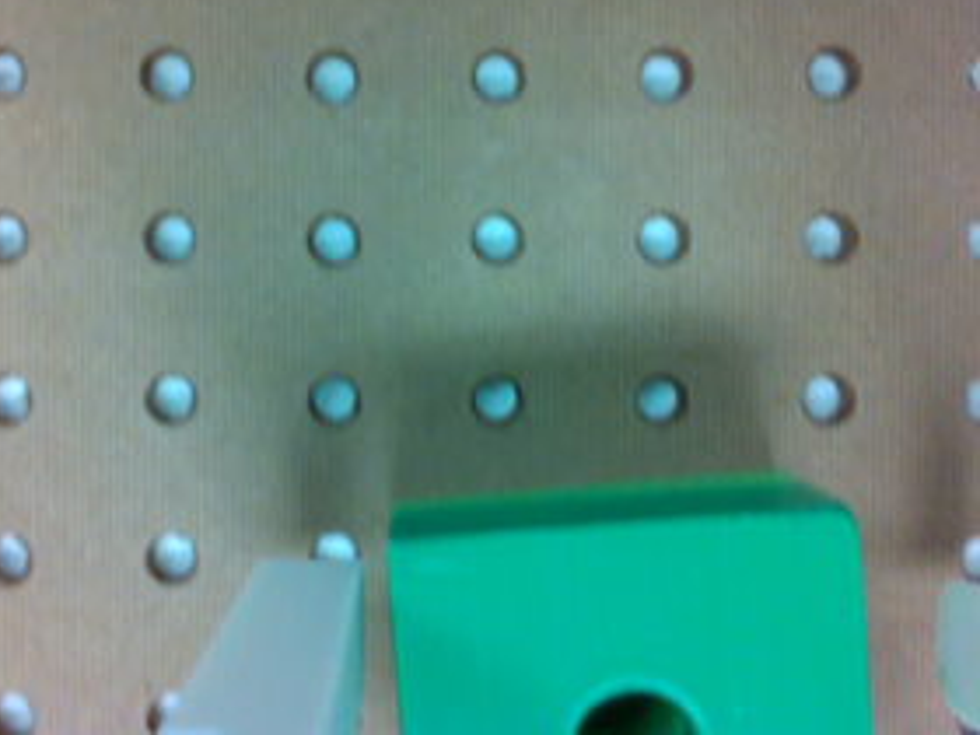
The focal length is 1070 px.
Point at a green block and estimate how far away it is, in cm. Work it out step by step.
Pixel: (684, 607)
Edge pixels: (393, 603), (862, 603)
Size in pixels = 862 - 393 = 469 px
Real size ≈ 5.9 cm
Distance from the camera = focal length * real size / size in pixels = 1070 * 5.9 / 469 = 13.5 cm
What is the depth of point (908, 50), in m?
0.164
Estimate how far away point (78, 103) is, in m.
0.164
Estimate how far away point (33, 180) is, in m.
0.165
